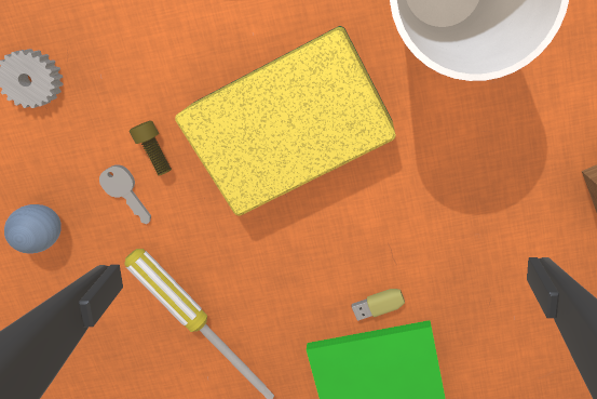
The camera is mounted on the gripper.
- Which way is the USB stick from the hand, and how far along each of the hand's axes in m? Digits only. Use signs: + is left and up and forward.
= [-0.018, -0.156, 0.221]
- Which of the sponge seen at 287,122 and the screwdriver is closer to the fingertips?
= sponge
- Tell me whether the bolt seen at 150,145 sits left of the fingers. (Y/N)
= Y
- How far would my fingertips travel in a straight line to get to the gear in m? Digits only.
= 0.302
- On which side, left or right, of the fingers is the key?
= left
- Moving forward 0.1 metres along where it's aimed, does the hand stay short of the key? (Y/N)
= Y
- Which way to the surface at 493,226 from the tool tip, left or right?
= right
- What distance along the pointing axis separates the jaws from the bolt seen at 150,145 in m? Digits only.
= 0.222
